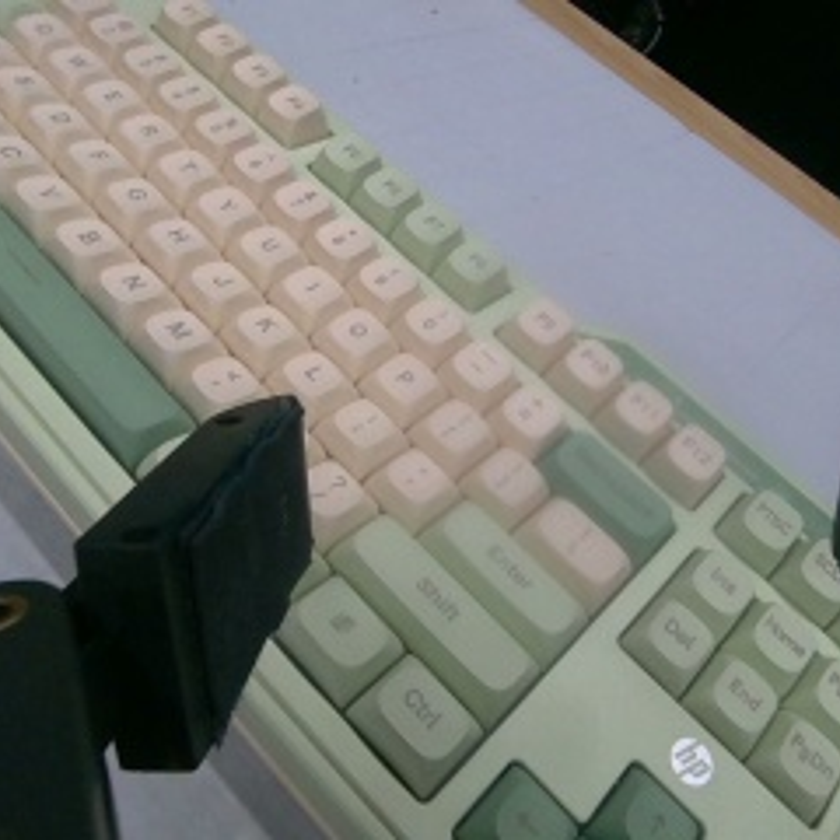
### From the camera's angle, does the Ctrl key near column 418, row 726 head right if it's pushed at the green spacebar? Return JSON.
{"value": "no"}

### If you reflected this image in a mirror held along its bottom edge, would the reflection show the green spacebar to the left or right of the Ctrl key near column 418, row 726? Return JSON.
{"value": "left"}

